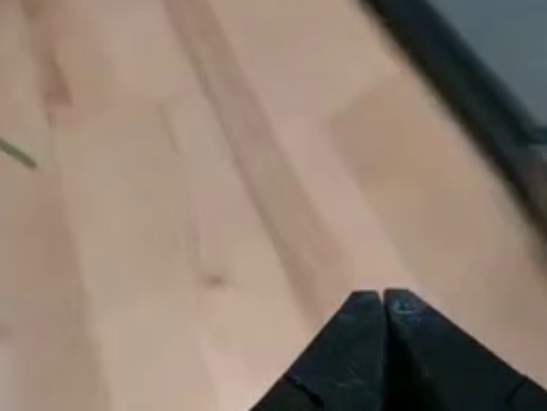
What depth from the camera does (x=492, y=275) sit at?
0.872 feet

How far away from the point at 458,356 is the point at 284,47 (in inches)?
12.29

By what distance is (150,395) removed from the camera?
30.0cm

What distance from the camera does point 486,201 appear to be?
0.28 meters

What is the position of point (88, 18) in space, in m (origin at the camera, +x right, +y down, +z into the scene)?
(-0.123, -0.124, 0.460)

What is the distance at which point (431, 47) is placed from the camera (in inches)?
13.01

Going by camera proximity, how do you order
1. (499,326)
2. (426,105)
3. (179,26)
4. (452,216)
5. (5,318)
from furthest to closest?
1. (179,26)
2. (5,318)
3. (426,105)
4. (452,216)
5. (499,326)

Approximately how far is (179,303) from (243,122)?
0.330 feet

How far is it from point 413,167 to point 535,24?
1202 millimetres

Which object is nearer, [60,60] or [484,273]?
[484,273]

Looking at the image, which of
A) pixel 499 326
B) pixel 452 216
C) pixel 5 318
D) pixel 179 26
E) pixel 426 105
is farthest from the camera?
pixel 179 26

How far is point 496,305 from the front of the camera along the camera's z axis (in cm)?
25.9

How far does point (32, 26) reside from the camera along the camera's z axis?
1.581ft

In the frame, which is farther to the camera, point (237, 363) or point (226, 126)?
point (226, 126)

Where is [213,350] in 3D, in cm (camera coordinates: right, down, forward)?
(-2.5, 6.2, 29.8)

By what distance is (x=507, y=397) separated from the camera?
0.226 feet

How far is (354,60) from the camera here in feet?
1.15

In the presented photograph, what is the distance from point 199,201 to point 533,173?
166 millimetres

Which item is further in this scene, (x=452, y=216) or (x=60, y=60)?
(x=60, y=60)

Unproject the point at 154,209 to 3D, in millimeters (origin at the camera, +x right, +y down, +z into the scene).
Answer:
(-60, 2, 352)

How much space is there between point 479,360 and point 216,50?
339 millimetres

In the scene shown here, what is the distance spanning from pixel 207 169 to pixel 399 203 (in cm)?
10.4

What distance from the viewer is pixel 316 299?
0.952 feet
